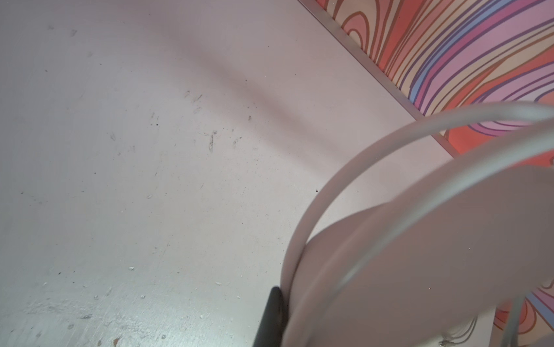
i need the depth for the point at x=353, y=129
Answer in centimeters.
33.3 centimeters

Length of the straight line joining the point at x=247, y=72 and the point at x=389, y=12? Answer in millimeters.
215 millimeters

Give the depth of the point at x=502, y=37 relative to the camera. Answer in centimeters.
26.7 centimeters

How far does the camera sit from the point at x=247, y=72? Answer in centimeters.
26.2 centimeters

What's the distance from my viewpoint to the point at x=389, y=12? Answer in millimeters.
297 millimeters

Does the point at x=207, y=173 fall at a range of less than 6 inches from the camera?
no

